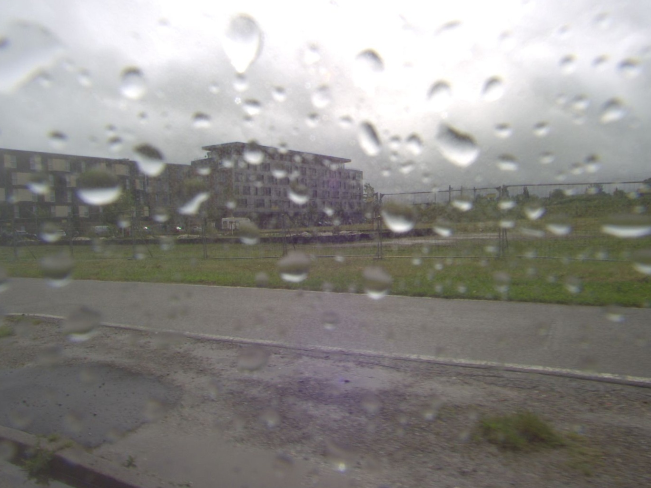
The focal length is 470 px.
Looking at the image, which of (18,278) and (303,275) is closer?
(303,275)

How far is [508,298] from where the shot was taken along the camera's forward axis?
7.14 m

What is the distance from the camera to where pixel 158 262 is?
1560 cm

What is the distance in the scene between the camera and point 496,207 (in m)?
12.4

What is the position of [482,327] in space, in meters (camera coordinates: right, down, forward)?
(1.90, 0.98, 5.62)

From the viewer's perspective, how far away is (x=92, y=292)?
9.97 m

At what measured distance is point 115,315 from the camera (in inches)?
296

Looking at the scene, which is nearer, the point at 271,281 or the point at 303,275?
the point at 271,281

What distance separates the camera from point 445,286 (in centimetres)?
808

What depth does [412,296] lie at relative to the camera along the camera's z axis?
7.82 meters

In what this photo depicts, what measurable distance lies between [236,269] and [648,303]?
935 centimetres

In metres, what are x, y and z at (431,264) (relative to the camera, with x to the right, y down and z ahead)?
(2.63, 0.49, 11.53)

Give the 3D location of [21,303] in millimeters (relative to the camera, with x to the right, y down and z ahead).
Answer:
(-5855, 1104, 9066)

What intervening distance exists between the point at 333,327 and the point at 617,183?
29.2 feet

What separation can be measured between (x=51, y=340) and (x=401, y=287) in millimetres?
5447

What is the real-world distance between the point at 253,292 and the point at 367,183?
140ft

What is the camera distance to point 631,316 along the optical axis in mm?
5808

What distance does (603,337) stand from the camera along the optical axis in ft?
16.3

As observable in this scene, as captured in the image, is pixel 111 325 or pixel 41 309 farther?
pixel 41 309

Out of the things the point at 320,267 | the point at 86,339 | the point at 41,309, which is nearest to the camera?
the point at 86,339

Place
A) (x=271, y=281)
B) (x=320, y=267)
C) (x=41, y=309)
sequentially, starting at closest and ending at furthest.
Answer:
(x=41, y=309) < (x=271, y=281) < (x=320, y=267)

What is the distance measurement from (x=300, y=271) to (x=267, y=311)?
4336mm

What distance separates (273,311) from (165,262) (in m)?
9.38
